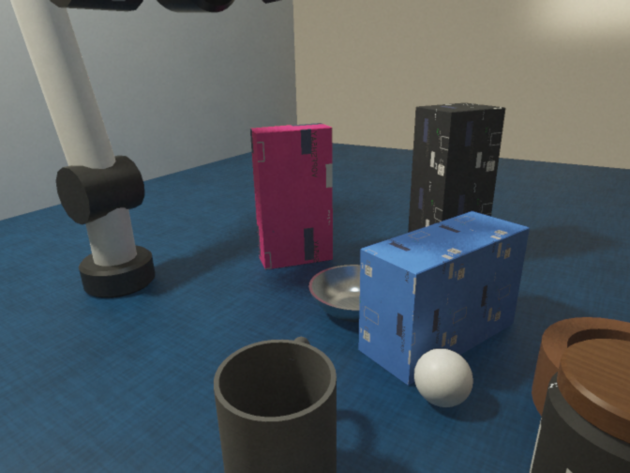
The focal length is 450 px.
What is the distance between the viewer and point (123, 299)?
51.0 cm

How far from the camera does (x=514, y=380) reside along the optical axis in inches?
14.86

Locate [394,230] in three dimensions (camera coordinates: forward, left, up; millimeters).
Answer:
(698, -122, 9)

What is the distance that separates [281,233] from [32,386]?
30.7cm

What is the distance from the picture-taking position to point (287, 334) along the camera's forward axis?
1.449ft

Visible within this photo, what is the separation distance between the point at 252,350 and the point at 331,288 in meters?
0.229

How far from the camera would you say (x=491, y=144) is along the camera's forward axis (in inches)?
20.94

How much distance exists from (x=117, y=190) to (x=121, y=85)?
552 millimetres

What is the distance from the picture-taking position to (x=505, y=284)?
420mm

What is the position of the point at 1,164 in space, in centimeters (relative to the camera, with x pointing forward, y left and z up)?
(76.8, 55.7, 12.7)

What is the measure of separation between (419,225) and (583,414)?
39.4 cm

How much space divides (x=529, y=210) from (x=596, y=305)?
314 millimetres

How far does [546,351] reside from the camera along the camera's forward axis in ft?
1.100

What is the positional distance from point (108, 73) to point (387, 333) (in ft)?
2.714

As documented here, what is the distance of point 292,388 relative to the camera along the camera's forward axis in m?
0.297

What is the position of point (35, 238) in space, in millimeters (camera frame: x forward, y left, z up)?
(695, 448, -4)

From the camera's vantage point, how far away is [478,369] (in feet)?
1.283

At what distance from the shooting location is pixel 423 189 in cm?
57.1
